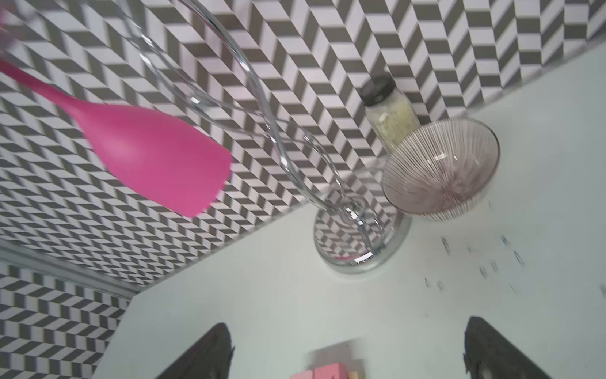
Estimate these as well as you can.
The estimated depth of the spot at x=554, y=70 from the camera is 280 mm.
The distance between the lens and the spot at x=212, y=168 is 267 mm.
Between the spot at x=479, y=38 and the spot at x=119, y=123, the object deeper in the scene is the spot at x=479, y=38.
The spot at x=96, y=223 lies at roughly 540 mm from the camera.
